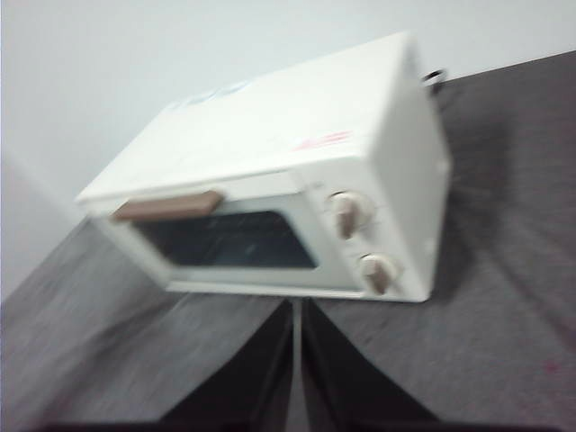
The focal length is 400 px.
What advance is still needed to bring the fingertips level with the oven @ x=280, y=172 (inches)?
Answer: I'd say 8.2 inches.
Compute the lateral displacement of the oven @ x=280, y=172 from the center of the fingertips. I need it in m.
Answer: Approximately 0.012 meters to the left.
